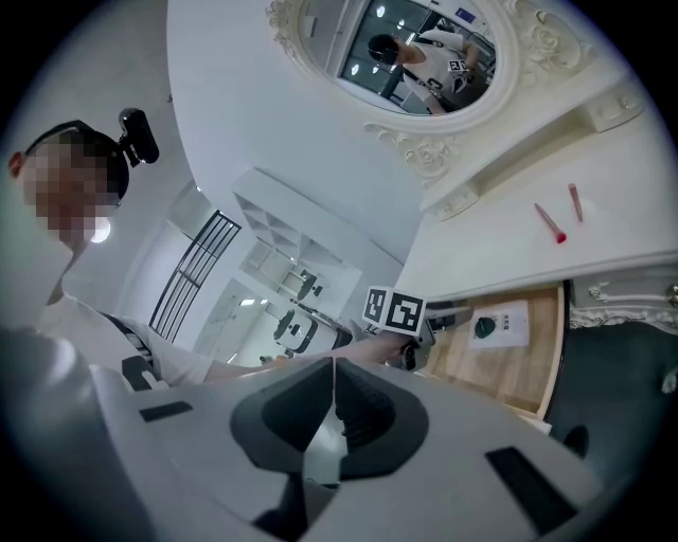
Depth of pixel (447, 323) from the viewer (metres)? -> 0.245 m.
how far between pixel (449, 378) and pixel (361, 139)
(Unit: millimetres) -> 827 mm.
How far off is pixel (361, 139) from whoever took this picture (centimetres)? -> 49.6 cm.
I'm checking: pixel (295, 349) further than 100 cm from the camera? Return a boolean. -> True
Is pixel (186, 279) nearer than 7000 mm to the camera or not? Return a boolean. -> True
